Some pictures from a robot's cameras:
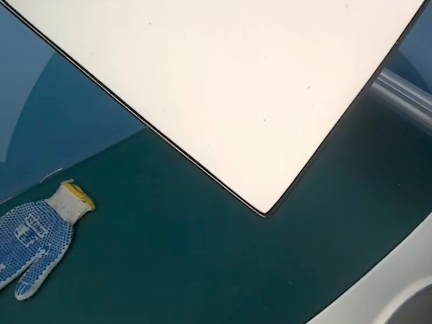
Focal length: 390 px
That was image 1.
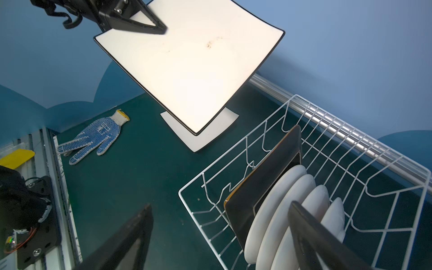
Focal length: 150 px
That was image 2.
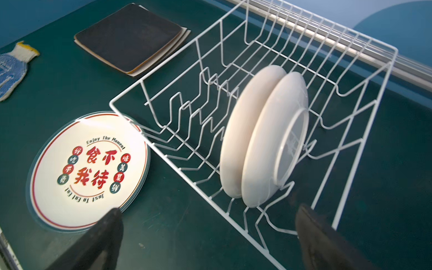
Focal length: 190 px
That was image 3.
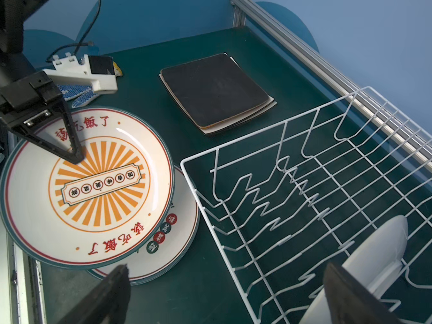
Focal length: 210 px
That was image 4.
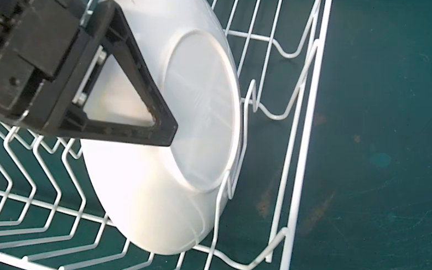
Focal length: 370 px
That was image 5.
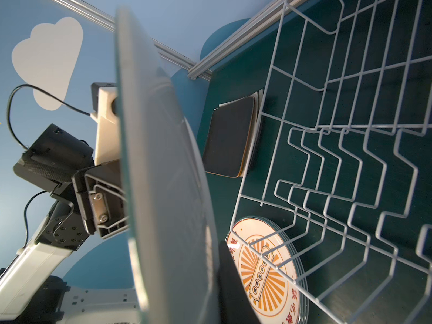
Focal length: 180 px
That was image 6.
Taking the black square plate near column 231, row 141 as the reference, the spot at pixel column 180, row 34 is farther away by 12.3 cm.
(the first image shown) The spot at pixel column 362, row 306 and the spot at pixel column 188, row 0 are 22.4 cm apart.
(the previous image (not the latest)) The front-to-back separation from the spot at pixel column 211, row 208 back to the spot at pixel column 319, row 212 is 5.6 cm.
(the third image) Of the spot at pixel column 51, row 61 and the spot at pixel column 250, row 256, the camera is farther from the spot at pixel column 51, row 61.
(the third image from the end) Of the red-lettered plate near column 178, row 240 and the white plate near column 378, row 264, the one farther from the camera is the red-lettered plate.
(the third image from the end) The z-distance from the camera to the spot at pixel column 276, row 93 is 58.0 cm.
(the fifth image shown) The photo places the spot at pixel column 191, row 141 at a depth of 25.3 cm.
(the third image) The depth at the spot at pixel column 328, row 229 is 8.1 cm.
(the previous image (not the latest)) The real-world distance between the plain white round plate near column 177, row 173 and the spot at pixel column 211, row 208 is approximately 5.4 cm.
